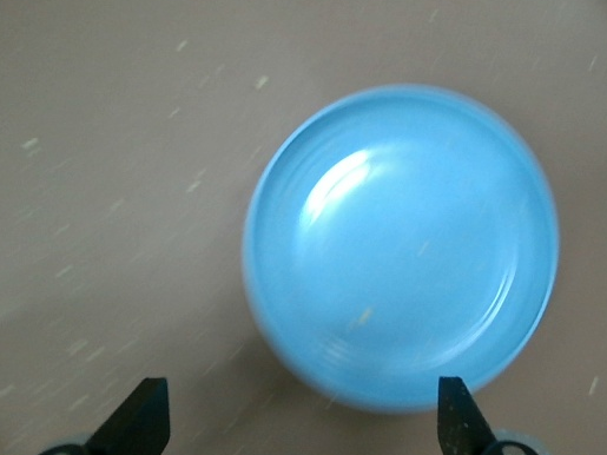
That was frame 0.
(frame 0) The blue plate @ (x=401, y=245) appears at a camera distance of 29.8 centimetres.
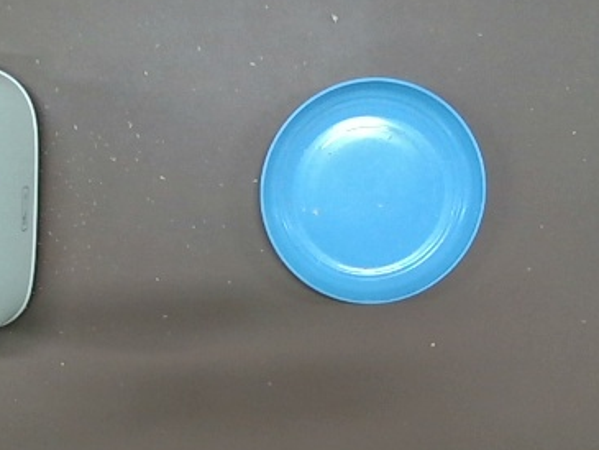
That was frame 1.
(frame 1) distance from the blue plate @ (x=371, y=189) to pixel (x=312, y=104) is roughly 9.3 centimetres
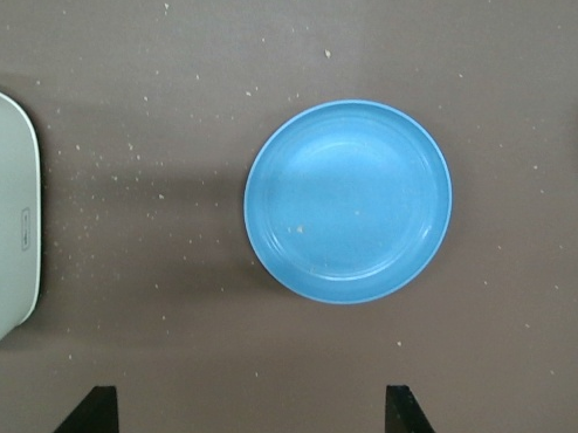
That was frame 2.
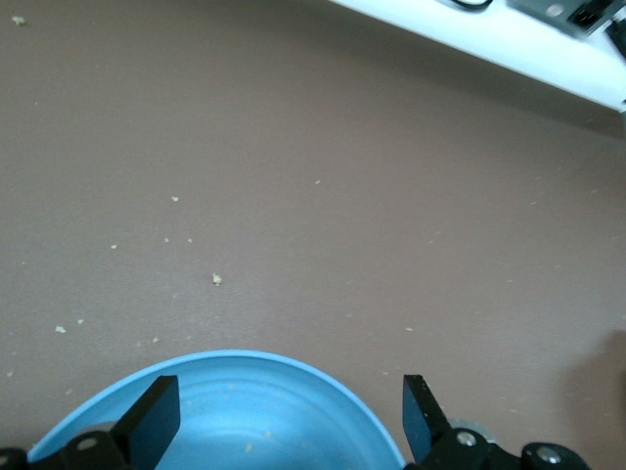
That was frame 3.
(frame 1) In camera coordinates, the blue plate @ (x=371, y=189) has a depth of 57.9 centimetres.
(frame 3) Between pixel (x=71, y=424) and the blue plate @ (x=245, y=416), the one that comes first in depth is pixel (x=71, y=424).
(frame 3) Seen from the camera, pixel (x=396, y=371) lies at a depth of 24.1 centimetres.
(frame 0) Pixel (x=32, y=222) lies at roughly 29.3 centimetres from the camera.
